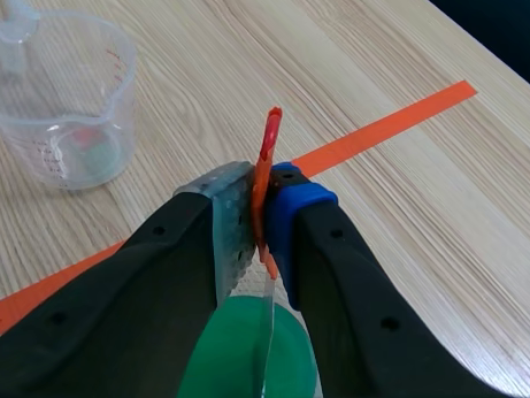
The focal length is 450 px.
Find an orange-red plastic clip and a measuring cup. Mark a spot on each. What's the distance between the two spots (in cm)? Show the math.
Orange-red plastic clip: pixel (259, 189), depth ≈ 12.2 cm
Measuring cup: pixel (47, 74), depth ≈ 31.1 cm
Difference across the image ≈ 18.1 cm
Depth difference = 31.1 - 12.2 = 18.9 cm
Straight-line distance = √(difference across the image² + depth difference²) = √(18.1² + 18.9²) = 26.2 cm
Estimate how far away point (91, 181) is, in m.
0.301
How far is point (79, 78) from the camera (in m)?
0.326
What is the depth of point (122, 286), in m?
0.072
